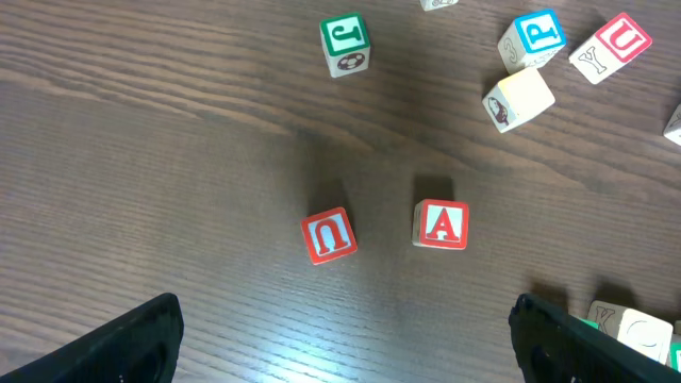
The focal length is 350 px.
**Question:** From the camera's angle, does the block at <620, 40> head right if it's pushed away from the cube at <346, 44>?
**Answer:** yes

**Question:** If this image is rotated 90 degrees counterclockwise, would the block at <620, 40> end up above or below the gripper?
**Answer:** above

